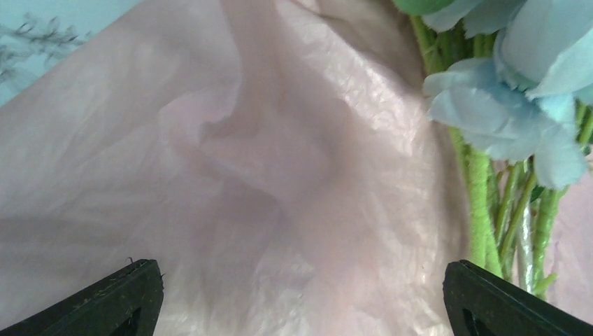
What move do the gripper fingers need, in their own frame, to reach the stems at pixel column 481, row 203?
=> Right by 7.8 centimeters; up by 0.2 centimeters; forward by 4.1 centimeters.
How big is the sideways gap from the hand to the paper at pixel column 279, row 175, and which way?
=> Left by 0.9 centimeters.
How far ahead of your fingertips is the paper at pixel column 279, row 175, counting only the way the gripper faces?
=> 3.3 centimeters.
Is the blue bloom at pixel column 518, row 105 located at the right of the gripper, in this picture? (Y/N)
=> Y.
